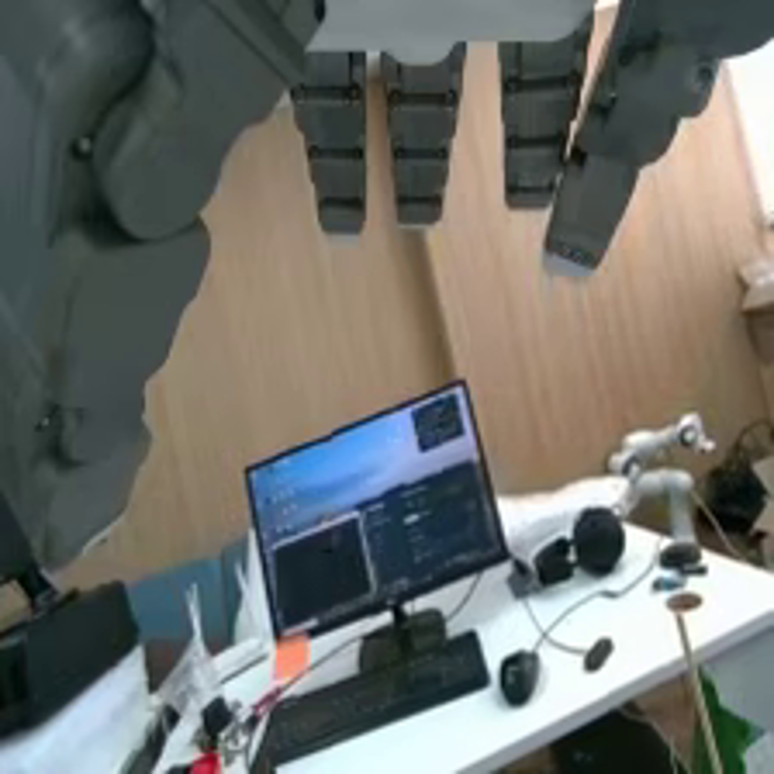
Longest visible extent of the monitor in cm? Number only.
53.1
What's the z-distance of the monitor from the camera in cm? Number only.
107.7
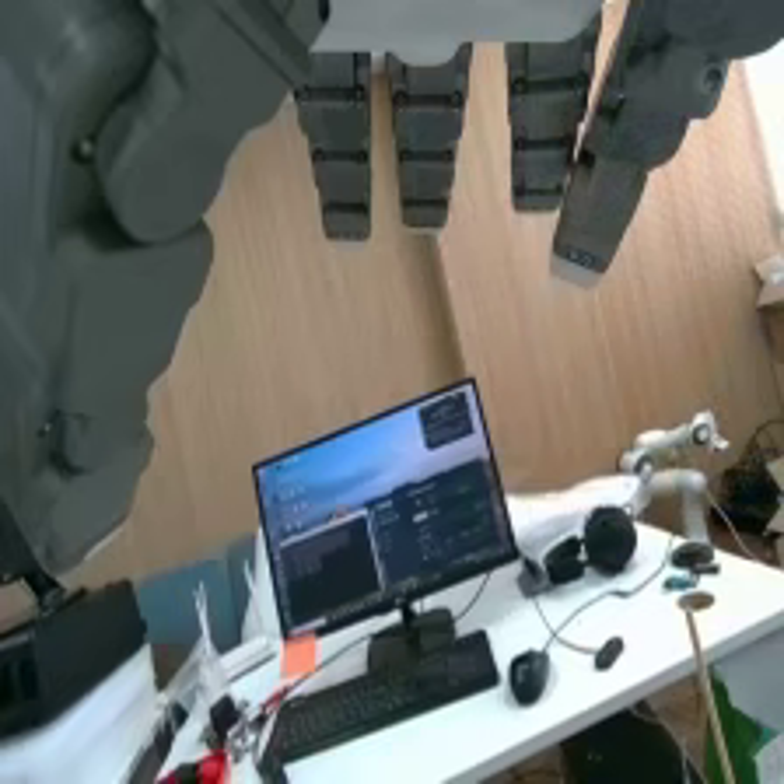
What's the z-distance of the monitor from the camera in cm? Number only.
107.9
